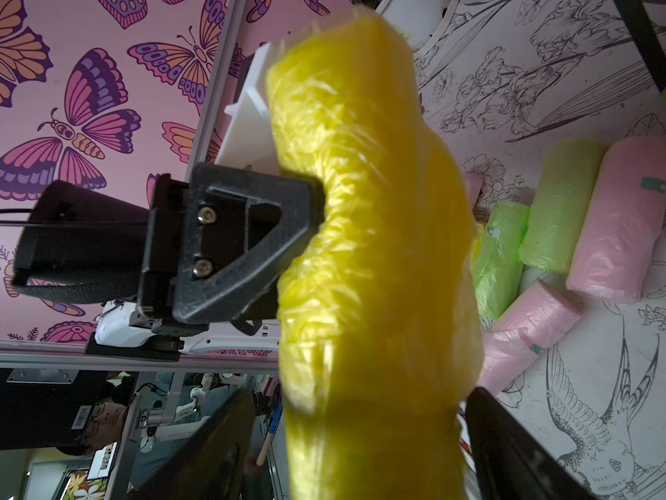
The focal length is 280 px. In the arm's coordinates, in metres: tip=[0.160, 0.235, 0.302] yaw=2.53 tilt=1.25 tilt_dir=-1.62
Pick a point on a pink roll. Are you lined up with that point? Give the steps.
Pink roll: pixel (621, 230)
Where the gripper would land if lowered vertically: (359, 405)
Gap right in the image: about 0.034 m
Gap up in the image: about 0.126 m
Image right, in the arm's axes = (cos(yaw), sin(yaw)) = (cos(2.53), sin(2.53)) = (-0.819, 0.574)
Image up, in the arm's axes = (-sin(yaw), cos(yaw)) = (-0.574, -0.819)
Move = gap right * image right + gap up * image up = 0.034 * (-0.819, 0.574) + 0.126 * (-0.574, -0.819) = (-0.100, -0.084) m
New position = tip + move = (0.160, 0.235) + (-0.100, -0.084) = (0.060, 0.151) m
Length of the move = sqrt((-0.100)^2 + (-0.084)^2) = 0.131 m
Lined up (within 0.02 m)? 0.131 >= 0.02, so no
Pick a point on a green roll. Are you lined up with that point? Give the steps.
Green roll: pixel (557, 211)
Where the gripper would land if lowered vertically: (359, 405)
Gap right in the image: about -0.007 m, ignoring height (the point only appears right of the landing spot because of the viewpoint)
Gap up in the image: about 0.166 m
Image right, in the arm's axes = (cos(yaw), sin(yaw)) = (cos(2.53), sin(2.53)) = (-0.819, 0.574)
Image up, in the arm's axes = (-sin(yaw), cos(yaw)) = (-0.574, -0.819)
Move = gap right * image right + gap up * image up = -0.007 * (-0.819, 0.574) + 0.166 * (-0.574, -0.819) = (-0.090, -0.140) m
New position = tip + move = (0.160, 0.235) + (-0.090, -0.140) = (0.070, 0.095) m
Length of the move = sqrt((-0.090)^2 + (-0.140)^2) = 0.166 m
Lined up (within 0.02 m)? 0.166 >= 0.02, so no
